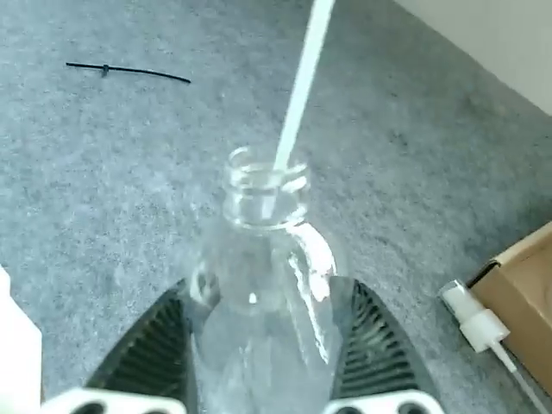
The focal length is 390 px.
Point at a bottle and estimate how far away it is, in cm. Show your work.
Location: (267, 341)
Edge pixels: (190, 279), (329, 283)
Size in the image = sqrt((329 - 190)**2 + (283 - 279)**2) = 139 px
Physical size ~ 4.1 cm
Distance = focal length * physical size / size in the image = 390 * 4.1 / 139 = 11.5 cm
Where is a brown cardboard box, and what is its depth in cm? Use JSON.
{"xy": [512, 285], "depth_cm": 22.3}
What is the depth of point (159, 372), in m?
0.09
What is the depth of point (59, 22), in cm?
39.2
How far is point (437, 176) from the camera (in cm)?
33.2
